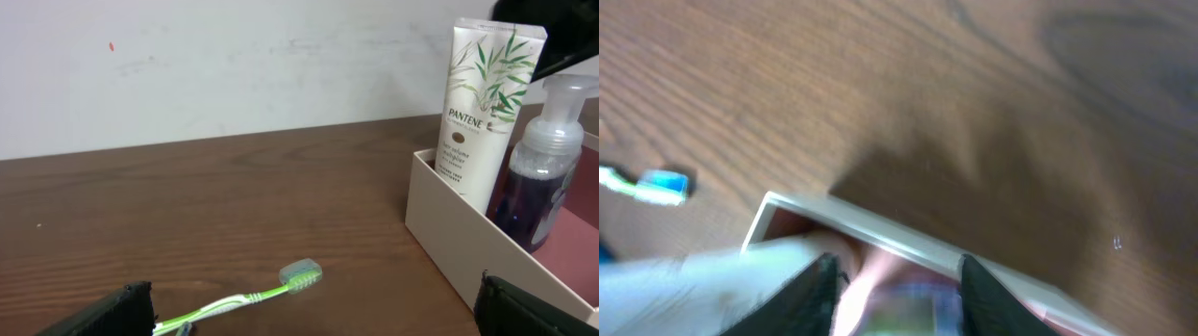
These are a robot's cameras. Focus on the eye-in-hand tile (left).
Give me the range from the camera to the spot at pixel (588, 51). Answer in a sentence.

That's 9.7 inches.

Checking: how far is the tube near (483, 103) from my camera right now? Answer in a sentence.

The camera is 10.0 inches from the tube near (483, 103).

Judge whether the bottle near (536, 175) lies more than 6.6 inches away from the camera. Reply YES or NO.

YES

